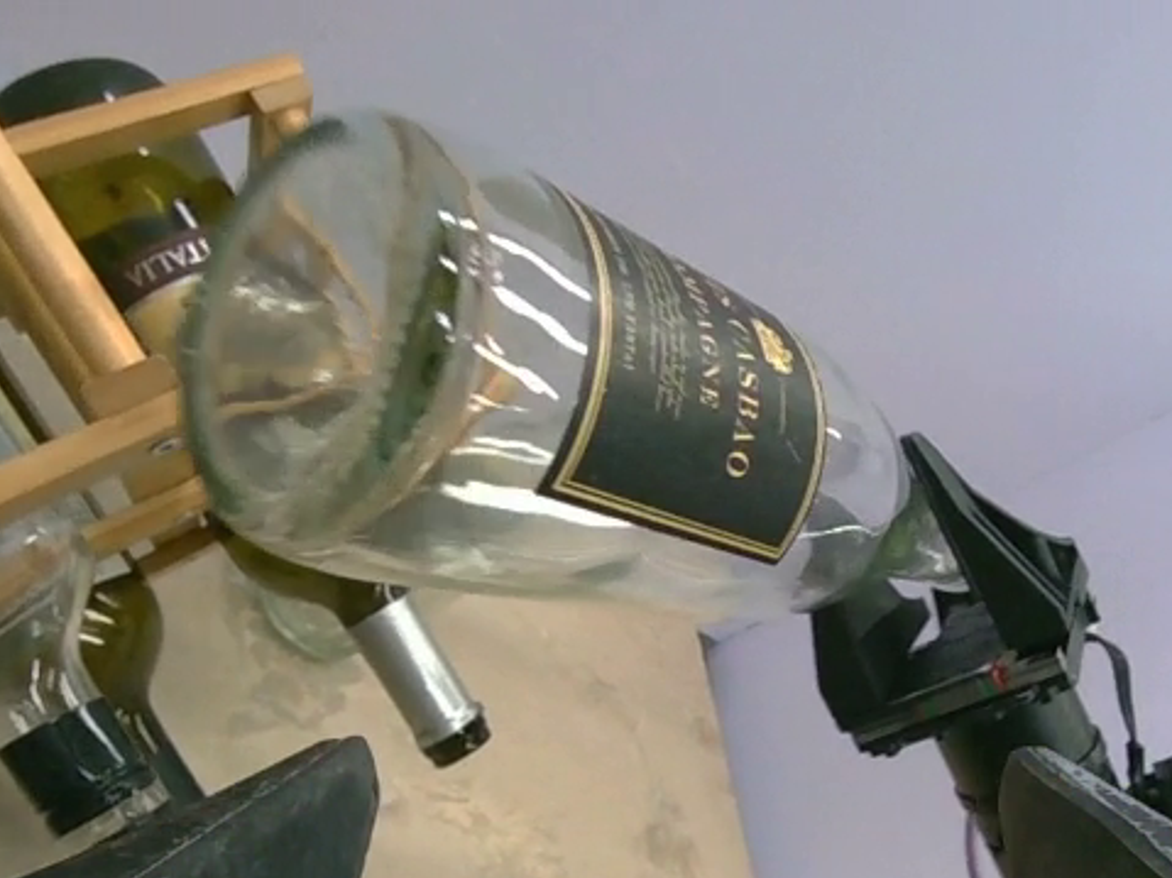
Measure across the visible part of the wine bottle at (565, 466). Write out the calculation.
Real span ≈ 7.8 cm
Edge pixels: (516, 593), (653, 244)
Span in pixels = √((653 − 516)² + (593 − 244)²) = 375 px
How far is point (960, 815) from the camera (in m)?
0.98
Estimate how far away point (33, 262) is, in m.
0.25
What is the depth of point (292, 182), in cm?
18.4
